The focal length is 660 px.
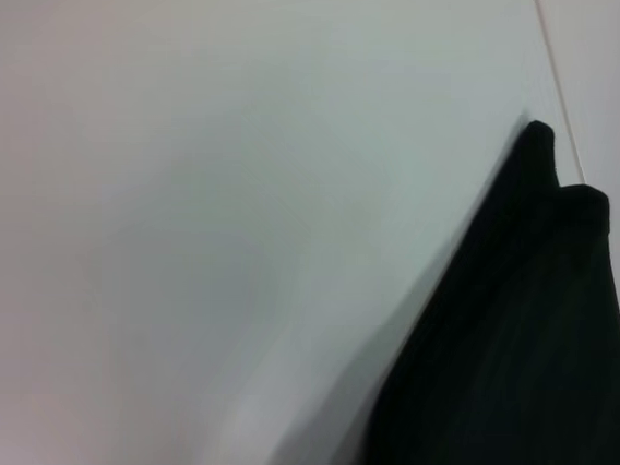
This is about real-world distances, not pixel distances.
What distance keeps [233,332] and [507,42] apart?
0.605 feet

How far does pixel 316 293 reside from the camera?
0.613ft

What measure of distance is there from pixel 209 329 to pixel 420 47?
127mm

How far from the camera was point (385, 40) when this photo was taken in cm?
21.3

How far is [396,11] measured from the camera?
8.57 inches

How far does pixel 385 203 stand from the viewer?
21.3cm

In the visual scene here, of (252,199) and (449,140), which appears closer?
(252,199)

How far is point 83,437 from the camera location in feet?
0.436

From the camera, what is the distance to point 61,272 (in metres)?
0.130

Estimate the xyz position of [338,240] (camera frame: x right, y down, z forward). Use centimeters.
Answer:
(0.8, 0.2, 19.4)

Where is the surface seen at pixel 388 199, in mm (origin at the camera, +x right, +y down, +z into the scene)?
(25, -11, 213)

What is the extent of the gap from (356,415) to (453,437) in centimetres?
3.3

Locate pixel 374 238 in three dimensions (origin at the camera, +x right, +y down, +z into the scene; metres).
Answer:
(0.020, 0.002, 0.208)

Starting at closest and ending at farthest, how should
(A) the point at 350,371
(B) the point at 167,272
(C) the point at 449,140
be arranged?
(B) the point at 167,272 < (A) the point at 350,371 < (C) the point at 449,140

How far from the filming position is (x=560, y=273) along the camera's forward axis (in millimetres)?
256

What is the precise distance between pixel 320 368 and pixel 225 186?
0.202ft

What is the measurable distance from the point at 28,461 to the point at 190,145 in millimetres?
74

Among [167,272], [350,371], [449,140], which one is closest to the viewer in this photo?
[167,272]

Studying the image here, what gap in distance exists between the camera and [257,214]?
170 millimetres

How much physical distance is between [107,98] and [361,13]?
0.313 feet

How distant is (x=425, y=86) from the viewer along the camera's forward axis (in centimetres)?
23.0

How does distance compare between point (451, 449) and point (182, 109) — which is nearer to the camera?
point (182, 109)

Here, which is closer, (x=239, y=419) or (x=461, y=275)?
(x=239, y=419)
